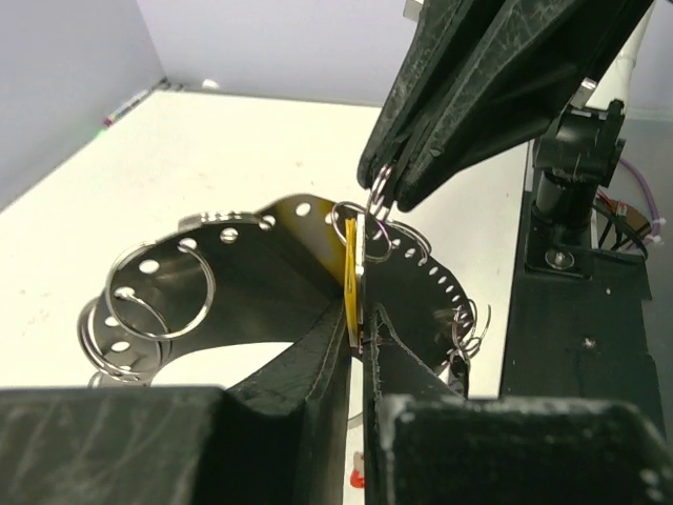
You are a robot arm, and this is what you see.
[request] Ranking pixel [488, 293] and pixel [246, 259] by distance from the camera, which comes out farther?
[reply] pixel [488, 293]
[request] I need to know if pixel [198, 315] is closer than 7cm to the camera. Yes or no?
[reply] no
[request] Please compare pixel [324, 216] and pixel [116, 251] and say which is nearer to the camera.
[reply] pixel [324, 216]
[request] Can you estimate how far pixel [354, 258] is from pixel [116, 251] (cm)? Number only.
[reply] 54.3
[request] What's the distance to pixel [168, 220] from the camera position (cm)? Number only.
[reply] 62.7
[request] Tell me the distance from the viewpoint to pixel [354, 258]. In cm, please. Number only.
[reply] 12.8
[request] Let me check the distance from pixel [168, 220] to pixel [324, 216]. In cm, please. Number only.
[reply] 54.1
